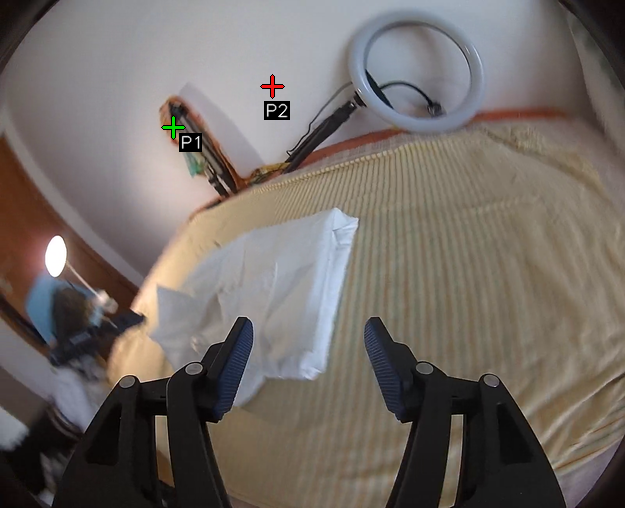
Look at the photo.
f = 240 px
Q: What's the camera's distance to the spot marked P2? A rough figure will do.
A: About 426 mm from the camera.
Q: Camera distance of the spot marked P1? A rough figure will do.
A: Approximately 468 mm.
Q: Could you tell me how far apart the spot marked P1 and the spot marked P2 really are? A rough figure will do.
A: About 265 mm, straight-line.
